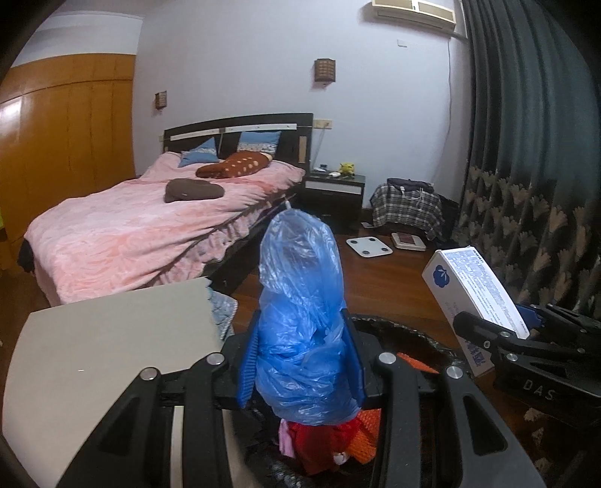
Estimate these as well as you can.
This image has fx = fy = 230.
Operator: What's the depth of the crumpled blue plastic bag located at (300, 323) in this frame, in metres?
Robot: 0.102 m.
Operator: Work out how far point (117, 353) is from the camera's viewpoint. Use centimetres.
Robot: 28.0 cm.
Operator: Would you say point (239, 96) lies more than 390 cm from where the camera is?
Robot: No.
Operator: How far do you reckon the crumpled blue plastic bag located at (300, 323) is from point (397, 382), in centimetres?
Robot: 5.2 cm.
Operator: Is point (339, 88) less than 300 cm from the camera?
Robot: Yes.
